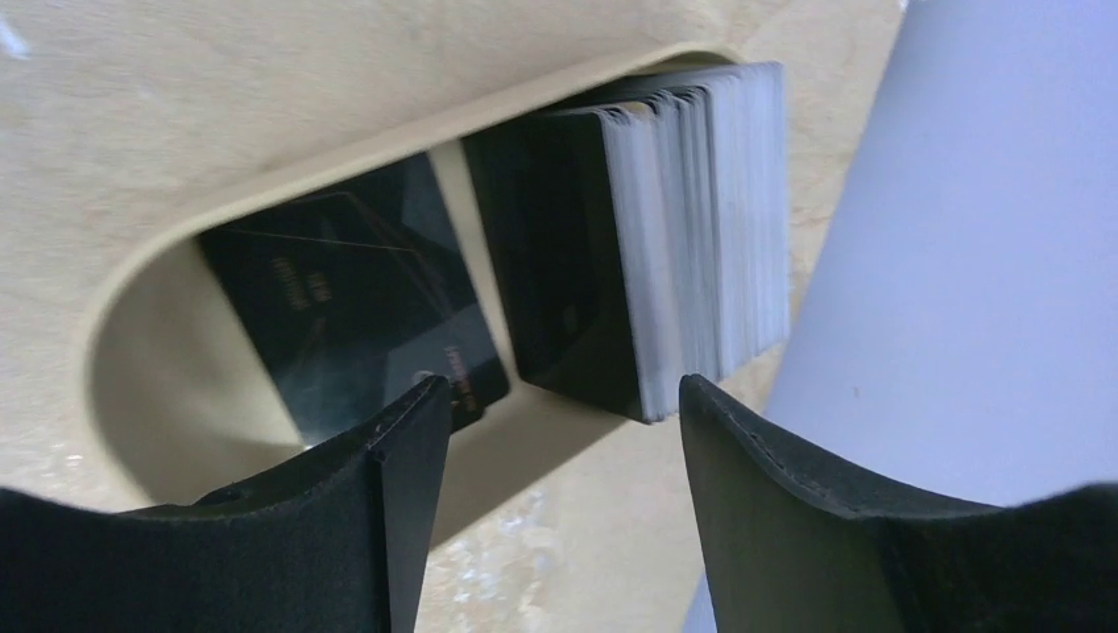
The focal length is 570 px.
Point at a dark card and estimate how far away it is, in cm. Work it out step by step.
Location: (339, 267)
Edge pixels: (260, 355), (470, 280)
Size in pixels = sqrt((470 - 260)^2 + (355 - 280)^2) = 223 px
True size: about 6.2 cm
Distance from the camera = focal length * true size / size in pixels = 570 * 6.2 / 223 = 15.8 cm
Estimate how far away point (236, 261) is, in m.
0.143
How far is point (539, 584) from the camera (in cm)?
24.5
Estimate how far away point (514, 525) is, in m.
0.227
